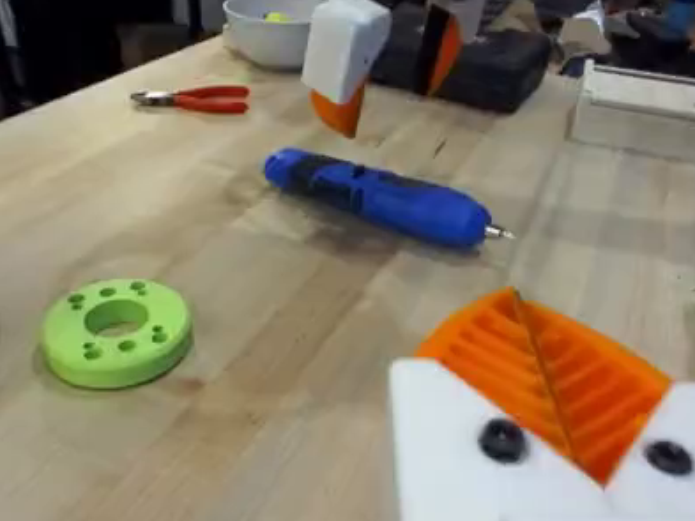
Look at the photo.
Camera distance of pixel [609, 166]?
Looks like 67.9 centimetres.

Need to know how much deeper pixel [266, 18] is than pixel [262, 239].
That's about 35.9 centimetres.

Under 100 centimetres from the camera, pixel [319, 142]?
Yes

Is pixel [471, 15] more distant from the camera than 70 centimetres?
No

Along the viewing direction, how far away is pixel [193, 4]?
Depth: 269.0 centimetres.

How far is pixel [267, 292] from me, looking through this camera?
Estimated at 46.5 centimetres.

